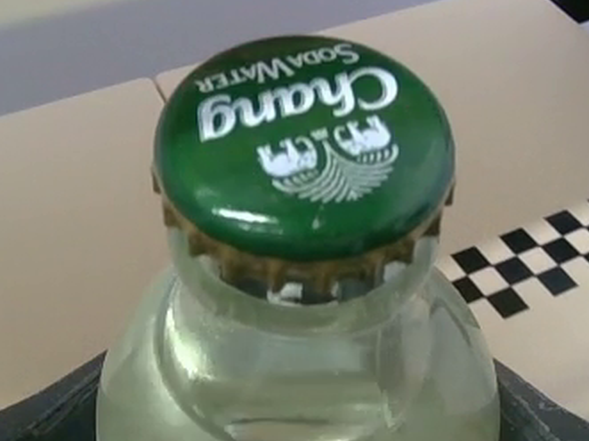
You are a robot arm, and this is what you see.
To pick up the green cap at column 305, row 146, how wide is it across? Reply in plain English.

2.6 centimeters

Estimate depth: the green cap at column 305, row 146. Reply in plain English.

I'd say 5.8 centimeters.

